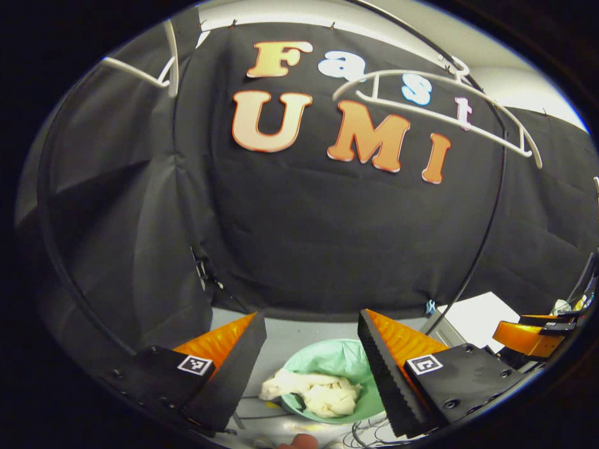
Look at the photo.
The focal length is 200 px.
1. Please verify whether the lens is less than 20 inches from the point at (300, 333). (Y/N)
N
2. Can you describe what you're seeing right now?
I see my two orange and black gripper fingers in front of a green container with crumpled whitish cloth-like material in it, with a black curtain behind bearing colourful letters and white hanger-shaped frames in view.
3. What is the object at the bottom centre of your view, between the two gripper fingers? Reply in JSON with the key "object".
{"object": "green container holding crumpled whitish material"}
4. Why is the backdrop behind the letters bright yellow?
The backdrop behind the letters is black, not yellow.
